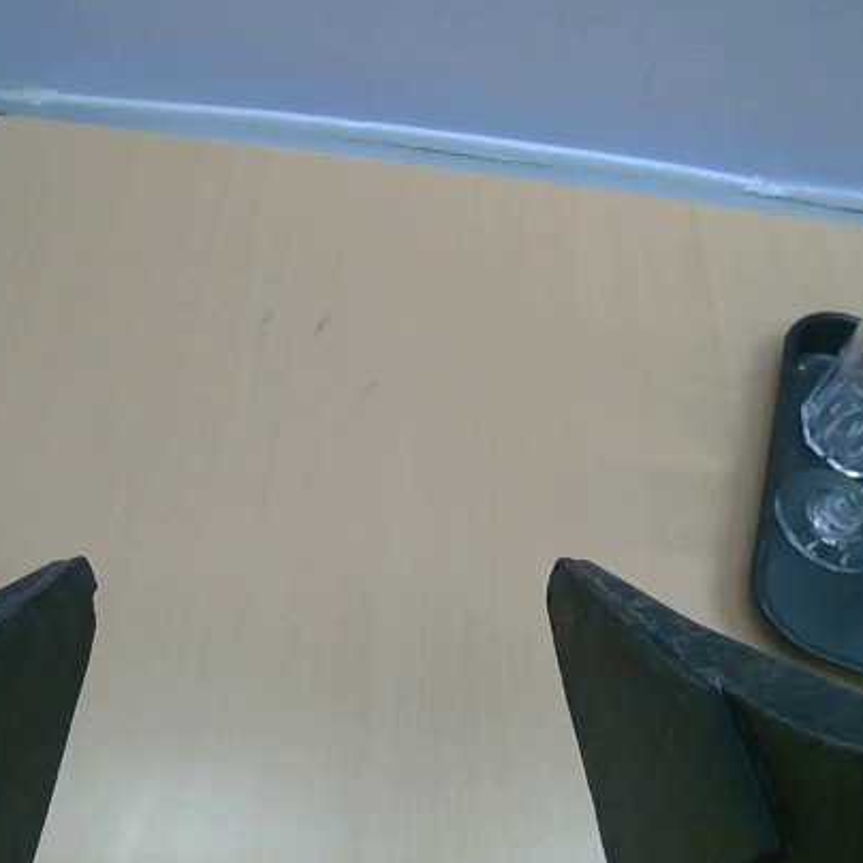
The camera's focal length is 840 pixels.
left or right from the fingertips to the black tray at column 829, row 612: right
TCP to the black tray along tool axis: 5.6 inches
